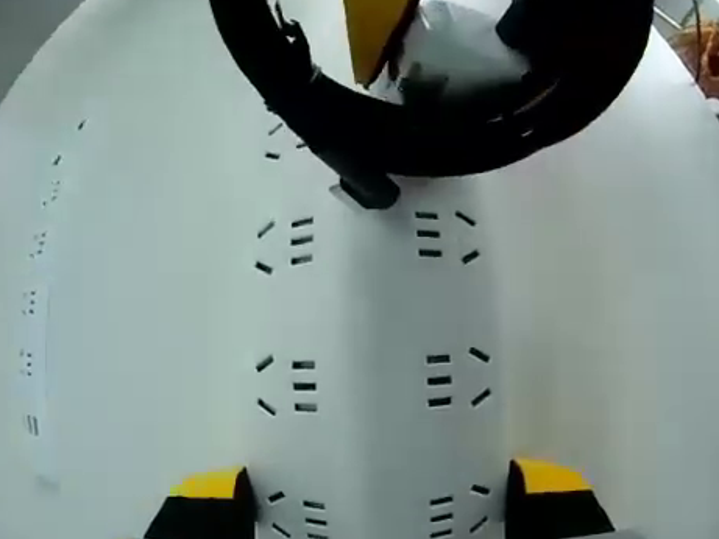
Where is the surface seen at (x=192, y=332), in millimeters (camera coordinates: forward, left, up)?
(130, 73, -25)

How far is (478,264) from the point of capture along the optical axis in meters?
0.108

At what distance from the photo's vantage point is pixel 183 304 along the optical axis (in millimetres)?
133

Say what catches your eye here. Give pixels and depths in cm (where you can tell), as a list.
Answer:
- white charger [463, 52]
- white power strip [373, 376]: 9.2 cm
- white desk [669, 329]

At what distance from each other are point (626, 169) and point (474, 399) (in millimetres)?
174

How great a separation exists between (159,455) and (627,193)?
28.5 centimetres

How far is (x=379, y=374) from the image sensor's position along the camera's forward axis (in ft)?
0.303

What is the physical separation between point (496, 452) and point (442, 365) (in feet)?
0.119

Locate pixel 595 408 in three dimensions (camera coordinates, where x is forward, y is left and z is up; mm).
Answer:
(114, -110, -61)

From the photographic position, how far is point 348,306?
0.323ft

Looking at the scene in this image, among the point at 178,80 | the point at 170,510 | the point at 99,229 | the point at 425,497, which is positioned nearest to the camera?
the point at 170,510

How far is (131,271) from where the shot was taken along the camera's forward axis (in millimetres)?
137

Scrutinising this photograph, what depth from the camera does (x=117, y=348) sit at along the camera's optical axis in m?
0.129

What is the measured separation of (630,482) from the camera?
0.101 meters

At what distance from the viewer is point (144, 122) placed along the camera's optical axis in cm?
16.1

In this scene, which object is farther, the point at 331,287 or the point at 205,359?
the point at 205,359

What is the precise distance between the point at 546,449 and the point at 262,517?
120 millimetres

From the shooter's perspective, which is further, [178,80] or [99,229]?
[178,80]
